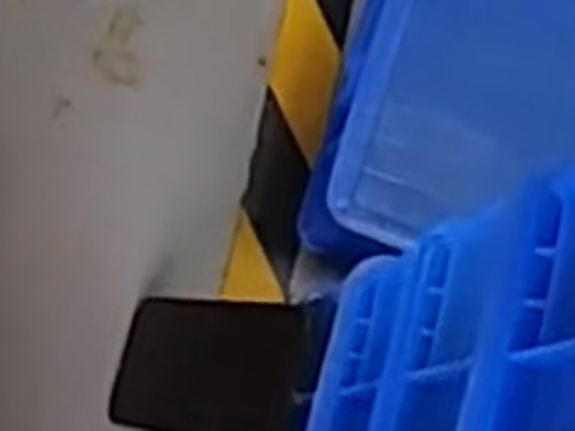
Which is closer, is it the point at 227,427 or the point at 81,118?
the point at 227,427

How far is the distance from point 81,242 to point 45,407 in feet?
0.324

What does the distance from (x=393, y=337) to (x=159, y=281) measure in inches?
10.97

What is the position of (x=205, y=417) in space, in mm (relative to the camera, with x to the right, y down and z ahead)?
(-42, 104, 709)

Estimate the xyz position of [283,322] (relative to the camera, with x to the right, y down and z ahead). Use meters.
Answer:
(-0.002, 0.053, 0.688)

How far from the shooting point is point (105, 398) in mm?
780

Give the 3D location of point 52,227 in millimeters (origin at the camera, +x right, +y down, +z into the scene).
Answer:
(-139, 7, 796)

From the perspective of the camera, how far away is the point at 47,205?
2.616 feet

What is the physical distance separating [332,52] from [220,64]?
7.6cm

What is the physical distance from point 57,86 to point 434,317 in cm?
37.3

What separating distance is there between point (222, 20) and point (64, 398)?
0.815 feet

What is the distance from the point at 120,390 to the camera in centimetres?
76.7

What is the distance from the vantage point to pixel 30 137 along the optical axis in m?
0.802

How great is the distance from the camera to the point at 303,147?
0.855m

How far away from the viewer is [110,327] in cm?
79.0

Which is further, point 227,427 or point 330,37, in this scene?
point 330,37

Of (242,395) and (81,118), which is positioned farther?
(81,118)

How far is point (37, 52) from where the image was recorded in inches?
31.85

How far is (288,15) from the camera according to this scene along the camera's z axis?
85.2 cm

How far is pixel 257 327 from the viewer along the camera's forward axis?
70.3cm

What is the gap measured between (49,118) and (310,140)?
0.540 feet
